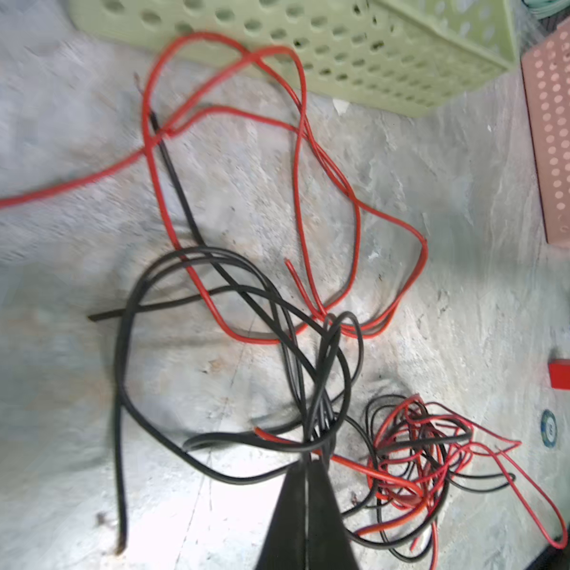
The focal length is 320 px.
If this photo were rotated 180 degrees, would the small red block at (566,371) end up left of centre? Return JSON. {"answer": "yes"}
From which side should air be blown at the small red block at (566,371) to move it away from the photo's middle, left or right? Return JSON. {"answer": "left"}
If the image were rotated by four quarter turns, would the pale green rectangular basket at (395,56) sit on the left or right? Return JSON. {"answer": "right"}
